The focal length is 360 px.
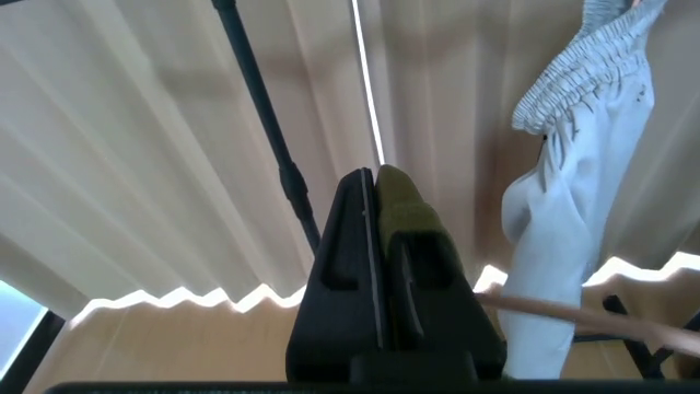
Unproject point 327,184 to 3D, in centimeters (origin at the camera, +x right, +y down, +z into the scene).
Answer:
(-4.7, -3.7, 91.8)

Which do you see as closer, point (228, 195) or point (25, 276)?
point (228, 195)

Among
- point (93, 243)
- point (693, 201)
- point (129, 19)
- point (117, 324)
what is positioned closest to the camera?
point (129, 19)

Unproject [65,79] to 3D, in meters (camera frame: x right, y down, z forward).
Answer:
(-0.600, -0.256, 0.760)

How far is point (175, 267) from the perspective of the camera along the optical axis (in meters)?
1.28

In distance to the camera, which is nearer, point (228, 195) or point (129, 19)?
point (129, 19)

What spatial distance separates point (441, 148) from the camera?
2.603ft

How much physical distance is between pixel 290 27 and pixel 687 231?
1172 millimetres

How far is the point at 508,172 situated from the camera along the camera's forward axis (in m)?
0.84

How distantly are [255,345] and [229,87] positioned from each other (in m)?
0.98

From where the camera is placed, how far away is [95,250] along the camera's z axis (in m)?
1.24

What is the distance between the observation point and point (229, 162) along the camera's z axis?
86.5 centimetres

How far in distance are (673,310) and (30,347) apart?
239.8 centimetres

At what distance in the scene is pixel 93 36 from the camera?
69.3 cm

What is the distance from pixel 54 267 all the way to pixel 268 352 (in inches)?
35.02

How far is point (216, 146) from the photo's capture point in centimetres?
82.5

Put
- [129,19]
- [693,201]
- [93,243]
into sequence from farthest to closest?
[93,243] > [693,201] > [129,19]

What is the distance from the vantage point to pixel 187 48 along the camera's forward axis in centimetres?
67.3

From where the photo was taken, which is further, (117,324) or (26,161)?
(117,324)

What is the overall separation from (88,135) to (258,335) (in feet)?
2.89

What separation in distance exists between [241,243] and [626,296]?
1.22m

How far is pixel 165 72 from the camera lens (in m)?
0.69

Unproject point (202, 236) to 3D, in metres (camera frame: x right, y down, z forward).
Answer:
(-0.454, 0.121, 1.134)
